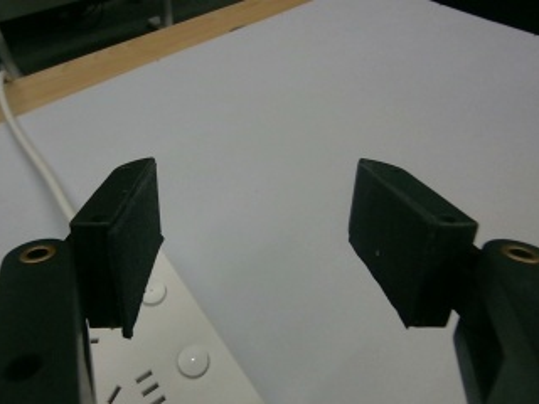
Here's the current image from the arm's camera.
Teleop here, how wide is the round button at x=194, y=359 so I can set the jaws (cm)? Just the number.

1.4

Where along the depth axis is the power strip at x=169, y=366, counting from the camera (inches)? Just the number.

6.6

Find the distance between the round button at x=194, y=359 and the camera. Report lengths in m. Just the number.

0.168

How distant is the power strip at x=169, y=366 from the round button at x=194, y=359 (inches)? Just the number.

0.5

